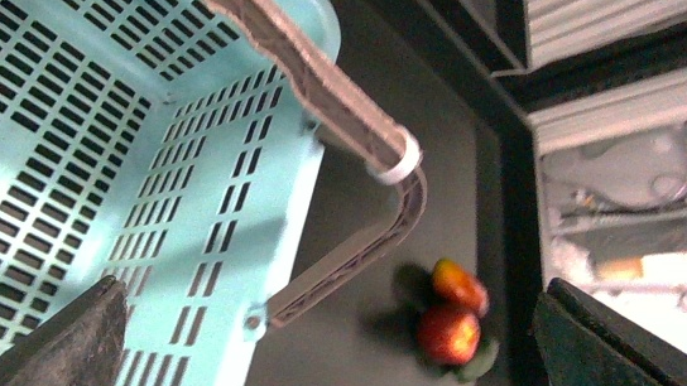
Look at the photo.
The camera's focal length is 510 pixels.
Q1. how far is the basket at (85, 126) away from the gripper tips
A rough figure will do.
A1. 37cm

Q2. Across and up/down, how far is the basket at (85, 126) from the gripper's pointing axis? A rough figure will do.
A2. left 17cm, then down 10cm

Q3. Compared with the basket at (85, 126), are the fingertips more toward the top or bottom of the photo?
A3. bottom

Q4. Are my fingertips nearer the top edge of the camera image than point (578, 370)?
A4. yes

